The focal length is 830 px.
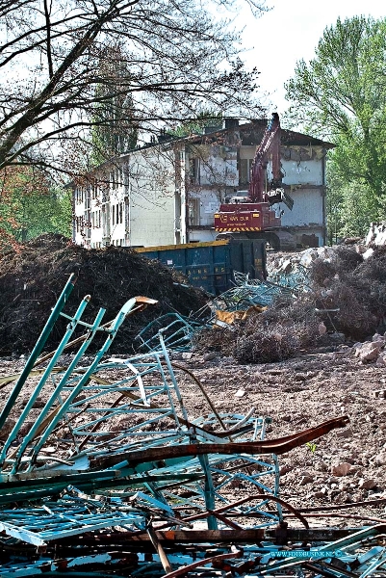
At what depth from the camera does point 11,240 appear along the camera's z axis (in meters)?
15.4

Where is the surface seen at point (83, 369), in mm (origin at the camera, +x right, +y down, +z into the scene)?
(-542, 397, 4078)

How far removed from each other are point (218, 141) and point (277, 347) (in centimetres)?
405

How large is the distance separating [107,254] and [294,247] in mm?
20919

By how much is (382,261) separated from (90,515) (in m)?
13.5

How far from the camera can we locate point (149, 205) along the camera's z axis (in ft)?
147

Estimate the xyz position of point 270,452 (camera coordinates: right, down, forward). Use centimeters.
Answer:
(31, 65, 330)

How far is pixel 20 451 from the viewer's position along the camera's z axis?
10.2 feet

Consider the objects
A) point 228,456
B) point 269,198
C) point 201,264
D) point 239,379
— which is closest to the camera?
point 228,456

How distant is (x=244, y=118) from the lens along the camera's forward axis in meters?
13.0

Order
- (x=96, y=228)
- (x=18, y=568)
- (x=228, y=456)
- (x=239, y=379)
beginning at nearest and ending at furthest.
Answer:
(x=18, y=568), (x=228, y=456), (x=239, y=379), (x=96, y=228)

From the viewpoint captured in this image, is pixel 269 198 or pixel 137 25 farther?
pixel 269 198

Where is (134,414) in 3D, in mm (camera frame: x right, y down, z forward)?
(-591, 1265, 8320)

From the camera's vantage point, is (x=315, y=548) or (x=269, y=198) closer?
(x=315, y=548)

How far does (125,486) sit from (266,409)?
5.12 m

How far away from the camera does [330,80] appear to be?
52781mm

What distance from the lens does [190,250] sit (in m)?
19.8

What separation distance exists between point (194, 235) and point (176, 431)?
1541 inches

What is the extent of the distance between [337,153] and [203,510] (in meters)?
56.1

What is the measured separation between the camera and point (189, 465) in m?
3.61

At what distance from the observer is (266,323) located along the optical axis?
1343 centimetres

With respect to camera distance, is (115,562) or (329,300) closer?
(115,562)

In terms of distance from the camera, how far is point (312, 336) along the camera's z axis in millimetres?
13523
